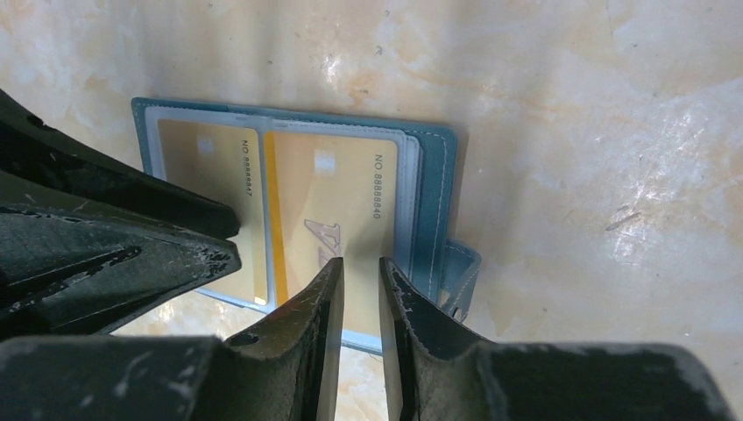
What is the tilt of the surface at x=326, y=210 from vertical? ~85°.
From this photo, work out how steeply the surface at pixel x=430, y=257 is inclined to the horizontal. ~5°.
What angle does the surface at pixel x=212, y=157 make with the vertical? ~87°.
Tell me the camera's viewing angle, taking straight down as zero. ~30°.
